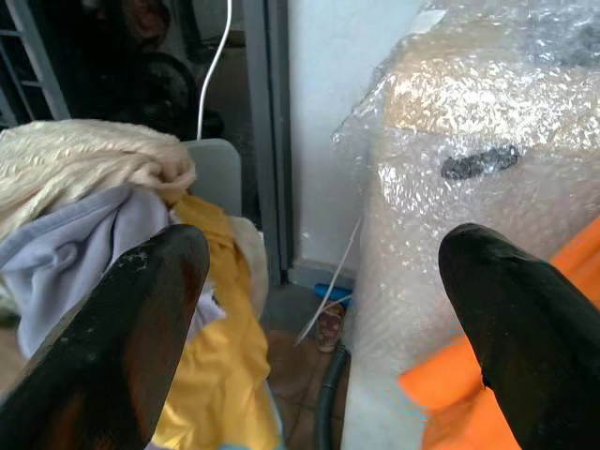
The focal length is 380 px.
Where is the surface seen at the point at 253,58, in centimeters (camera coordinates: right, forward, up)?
(-11.3, 81.1, 35.0)

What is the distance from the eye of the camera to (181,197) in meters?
0.42

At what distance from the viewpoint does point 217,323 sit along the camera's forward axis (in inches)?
12.12

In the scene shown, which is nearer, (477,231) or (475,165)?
(477,231)

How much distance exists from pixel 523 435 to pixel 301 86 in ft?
2.85

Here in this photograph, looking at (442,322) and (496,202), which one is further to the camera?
(442,322)

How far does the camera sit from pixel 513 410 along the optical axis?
7.3cm

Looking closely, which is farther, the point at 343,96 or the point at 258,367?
the point at 343,96

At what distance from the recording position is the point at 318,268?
1.09 m

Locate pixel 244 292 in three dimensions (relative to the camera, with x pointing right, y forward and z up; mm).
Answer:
(-59, 361, -65)

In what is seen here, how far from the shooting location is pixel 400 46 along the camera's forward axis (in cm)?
28.8

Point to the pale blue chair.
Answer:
[220, 172]

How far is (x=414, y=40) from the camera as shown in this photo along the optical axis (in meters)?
0.28

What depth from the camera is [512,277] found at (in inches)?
2.85

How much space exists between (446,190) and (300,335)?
2.591 ft

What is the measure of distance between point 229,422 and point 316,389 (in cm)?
64.6

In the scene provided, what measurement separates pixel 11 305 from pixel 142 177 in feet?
0.44

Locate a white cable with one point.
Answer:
[212,66]

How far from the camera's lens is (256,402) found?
1.110 ft
